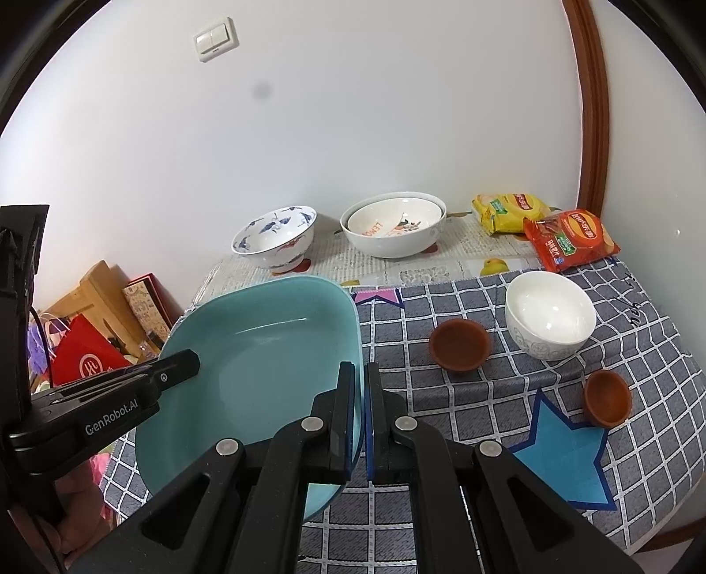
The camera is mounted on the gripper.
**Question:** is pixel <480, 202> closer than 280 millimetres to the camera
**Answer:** No.

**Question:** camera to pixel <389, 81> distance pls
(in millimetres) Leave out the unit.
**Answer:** 399

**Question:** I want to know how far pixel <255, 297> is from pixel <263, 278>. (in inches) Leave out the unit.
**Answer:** 14.7

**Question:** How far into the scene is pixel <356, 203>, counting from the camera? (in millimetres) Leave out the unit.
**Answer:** 537

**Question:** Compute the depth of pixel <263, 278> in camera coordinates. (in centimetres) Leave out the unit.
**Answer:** 52.5

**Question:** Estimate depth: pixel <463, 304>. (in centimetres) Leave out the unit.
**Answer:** 36.6

